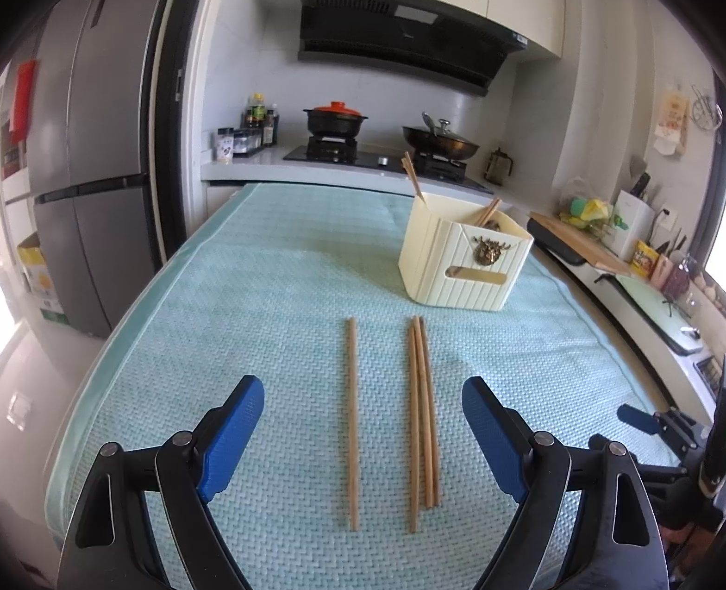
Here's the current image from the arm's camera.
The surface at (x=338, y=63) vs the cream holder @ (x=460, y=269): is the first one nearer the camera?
No.
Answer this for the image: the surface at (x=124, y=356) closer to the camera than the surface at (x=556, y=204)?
Yes.
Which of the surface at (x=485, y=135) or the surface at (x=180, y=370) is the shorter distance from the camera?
That would be the surface at (x=180, y=370).
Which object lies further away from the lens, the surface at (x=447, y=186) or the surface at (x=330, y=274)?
That's the surface at (x=447, y=186).
